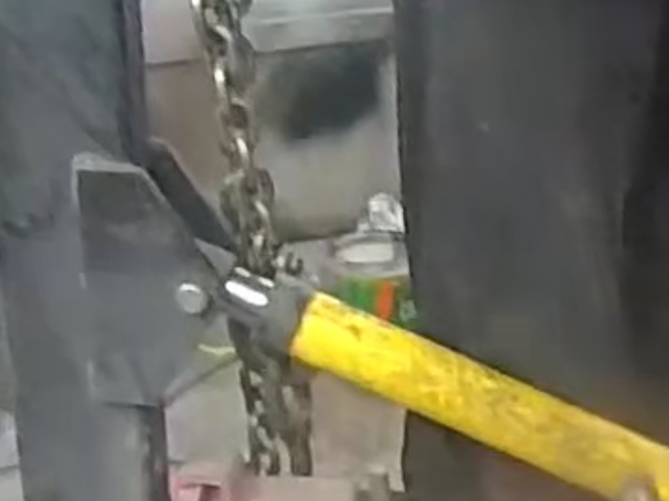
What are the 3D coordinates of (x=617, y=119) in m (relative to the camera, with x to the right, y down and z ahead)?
(0.199, -0.092, 0.833)

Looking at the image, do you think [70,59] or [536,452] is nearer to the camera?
[70,59]

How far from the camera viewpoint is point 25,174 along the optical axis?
0.845m

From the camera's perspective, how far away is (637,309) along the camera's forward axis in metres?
0.909

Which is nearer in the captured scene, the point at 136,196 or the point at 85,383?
the point at 136,196

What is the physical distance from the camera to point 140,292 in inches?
34.91

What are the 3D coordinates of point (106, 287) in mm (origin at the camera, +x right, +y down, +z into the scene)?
(-172, 28, 887)

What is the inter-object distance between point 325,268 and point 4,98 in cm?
81.5

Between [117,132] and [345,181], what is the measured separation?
1333 mm

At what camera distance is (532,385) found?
89.9cm

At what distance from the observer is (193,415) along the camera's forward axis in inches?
38.50

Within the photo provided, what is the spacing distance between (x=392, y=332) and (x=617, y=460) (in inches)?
7.74

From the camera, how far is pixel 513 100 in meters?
0.814

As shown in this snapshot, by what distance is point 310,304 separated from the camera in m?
0.896

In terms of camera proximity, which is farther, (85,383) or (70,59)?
(85,383)

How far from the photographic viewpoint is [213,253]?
895mm

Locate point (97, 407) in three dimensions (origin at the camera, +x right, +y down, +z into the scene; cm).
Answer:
(-19.0, 12.6, 93.7)

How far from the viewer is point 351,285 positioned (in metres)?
1.614

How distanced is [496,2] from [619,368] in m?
0.312

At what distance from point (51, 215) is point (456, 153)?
298 millimetres

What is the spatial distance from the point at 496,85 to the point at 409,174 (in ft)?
0.434
